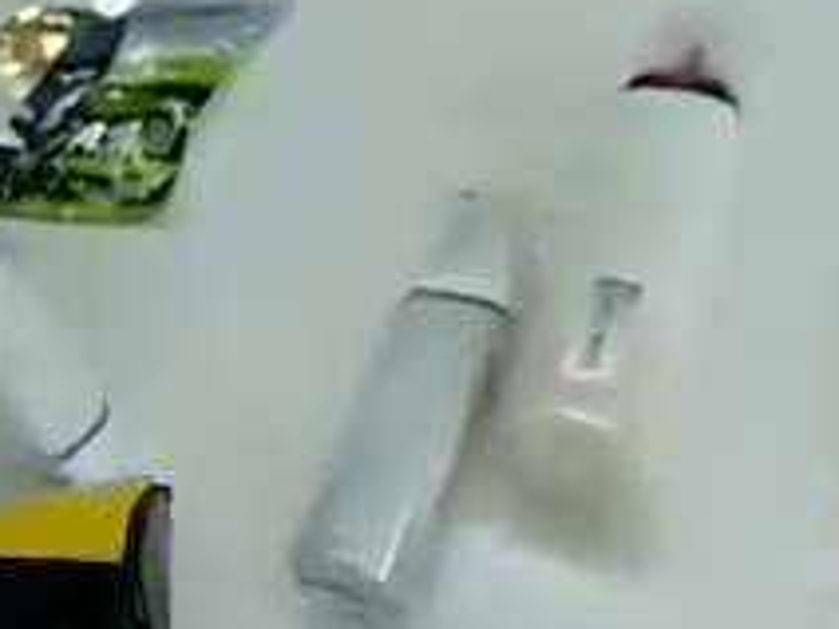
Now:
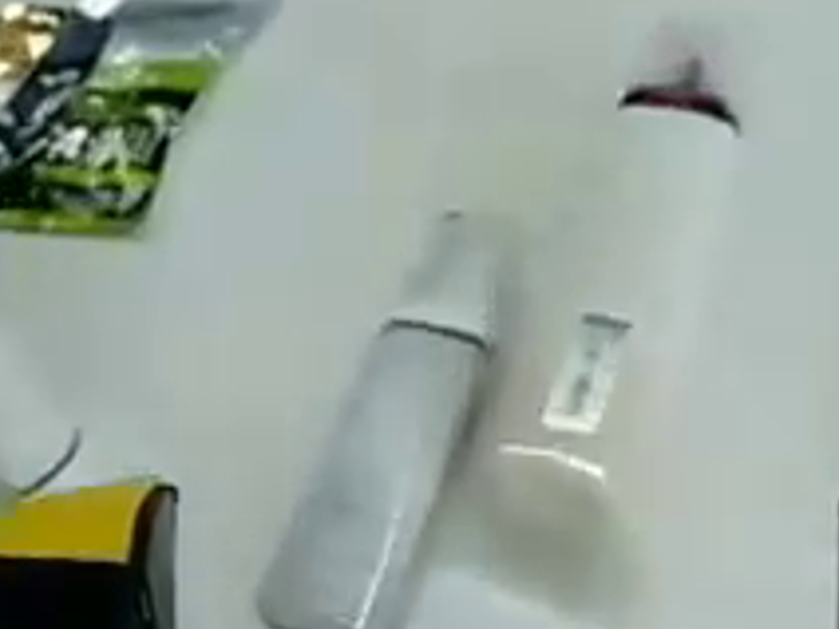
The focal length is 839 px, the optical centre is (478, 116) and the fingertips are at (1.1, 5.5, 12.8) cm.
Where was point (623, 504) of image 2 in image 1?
[637, 461]
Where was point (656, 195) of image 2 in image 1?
[662, 174]
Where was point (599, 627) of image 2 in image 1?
[616, 579]
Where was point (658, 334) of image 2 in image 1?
[667, 305]
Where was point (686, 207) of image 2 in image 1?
[691, 185]
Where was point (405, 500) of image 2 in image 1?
[428, 458]
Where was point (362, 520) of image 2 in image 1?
[386, 477]
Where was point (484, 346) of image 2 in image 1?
[505, 313]
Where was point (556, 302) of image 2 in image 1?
[568, 279]
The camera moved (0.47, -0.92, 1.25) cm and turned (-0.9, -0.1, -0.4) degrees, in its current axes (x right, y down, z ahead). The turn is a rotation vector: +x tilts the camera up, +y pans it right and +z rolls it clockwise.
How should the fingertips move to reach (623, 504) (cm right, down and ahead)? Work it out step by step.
Same point in image 1: (637, 461)
Lens distortion: too large to triangulate
Estimated depth: about 19.0 cm
Right of the camera: about 3.6 cm
Down from the camera: about 9.6 cm
From the fingertips = (right, down, depth) - fingertips = (3.6, 9.6, 19.0) - (1.1, 5.5, 12.8) = (2.5, 4.1, 6.2) cm
Would closing now pinch that exact spot? no
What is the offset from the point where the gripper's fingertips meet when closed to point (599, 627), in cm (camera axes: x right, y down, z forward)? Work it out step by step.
Same point in image 1: (616, 579)
Lens distortion: too large to triangulate
Estimated depth: about 16.6 cm
Right of the camera: about 2.8 cm
Down from the camera: about 11.8 cm
From the fingertips = (right, down, depth) - fingertips = (2.8, 11.8, 16.6) - (1.1, 5.5, 12.8) = (1.7, 6.3, 3.8) cm
Would closing now pinch that exact spot? no
